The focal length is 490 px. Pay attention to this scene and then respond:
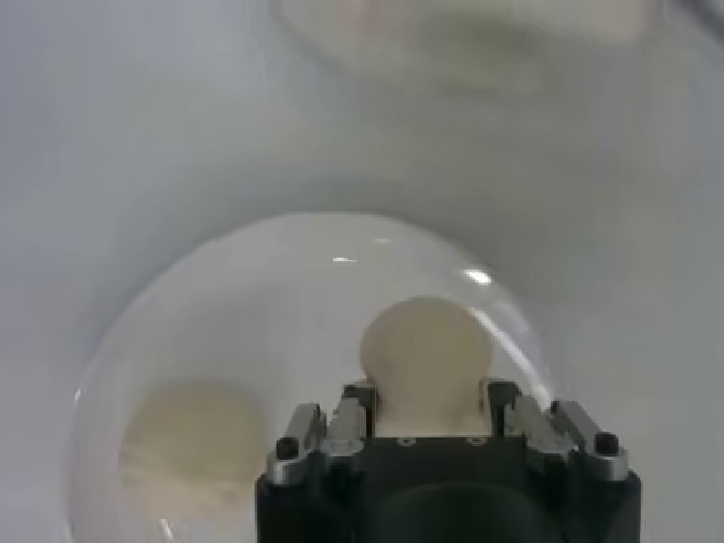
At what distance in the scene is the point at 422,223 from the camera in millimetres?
347

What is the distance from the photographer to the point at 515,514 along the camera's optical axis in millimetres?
124

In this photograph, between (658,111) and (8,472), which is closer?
(8,472)

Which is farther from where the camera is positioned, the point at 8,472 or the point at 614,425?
the point at 614,425

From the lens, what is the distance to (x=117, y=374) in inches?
12.08

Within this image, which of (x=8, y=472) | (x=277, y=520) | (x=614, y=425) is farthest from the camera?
(x=614, y=425)

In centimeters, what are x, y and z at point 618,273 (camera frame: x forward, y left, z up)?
(36.8, -20.4, -0.2)

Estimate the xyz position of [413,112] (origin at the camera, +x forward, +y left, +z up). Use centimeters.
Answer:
(34.7, -3.8, 11.3)

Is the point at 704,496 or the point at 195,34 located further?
the point at 704,496

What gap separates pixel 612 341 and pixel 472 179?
17.1cm

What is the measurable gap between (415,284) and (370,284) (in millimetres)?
30

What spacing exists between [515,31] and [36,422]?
0.419m

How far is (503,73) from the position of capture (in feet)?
1.165

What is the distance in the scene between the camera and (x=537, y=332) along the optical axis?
359mm

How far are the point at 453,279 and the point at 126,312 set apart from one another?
205 millimetres

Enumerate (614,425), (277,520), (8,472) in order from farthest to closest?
(614,425) → (8,472) → (277,520)

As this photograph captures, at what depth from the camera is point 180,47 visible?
1.071 ft

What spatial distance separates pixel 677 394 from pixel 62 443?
0.452 metres

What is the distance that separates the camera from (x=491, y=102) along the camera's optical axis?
35.4cm

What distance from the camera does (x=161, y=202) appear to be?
0.325 metres

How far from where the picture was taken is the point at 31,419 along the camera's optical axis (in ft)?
1.036

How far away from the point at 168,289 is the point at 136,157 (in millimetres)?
90

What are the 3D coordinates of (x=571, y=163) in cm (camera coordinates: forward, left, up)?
(36.3, -16.2, 8.4)
